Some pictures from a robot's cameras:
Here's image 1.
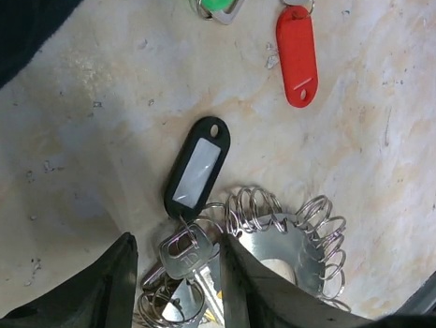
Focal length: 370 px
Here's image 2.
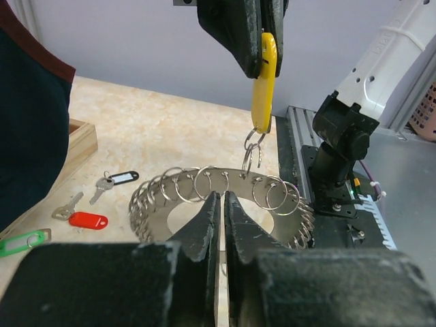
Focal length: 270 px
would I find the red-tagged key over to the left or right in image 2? left
